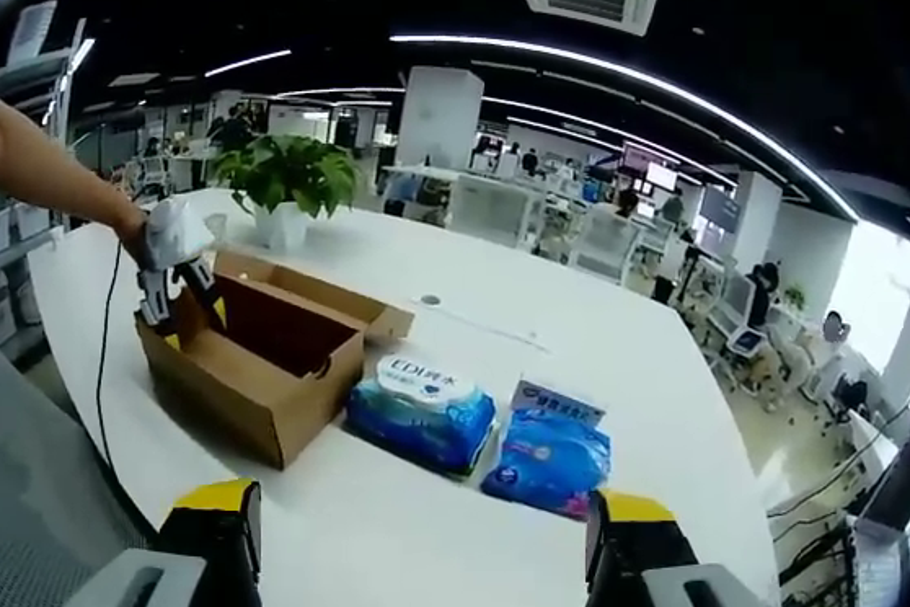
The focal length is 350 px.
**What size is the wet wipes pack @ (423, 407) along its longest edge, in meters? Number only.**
0.147

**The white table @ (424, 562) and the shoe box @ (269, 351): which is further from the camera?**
shoe box

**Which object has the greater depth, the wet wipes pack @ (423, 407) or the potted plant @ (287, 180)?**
potted plant

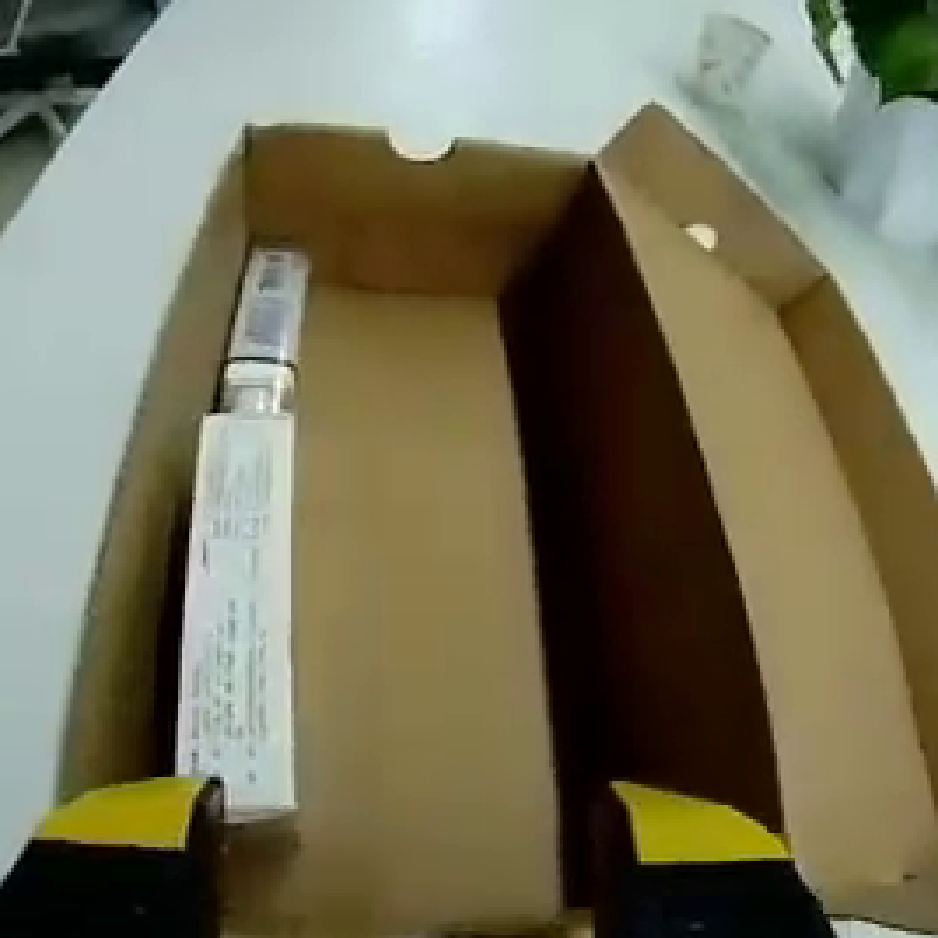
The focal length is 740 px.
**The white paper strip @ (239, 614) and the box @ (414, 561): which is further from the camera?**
box

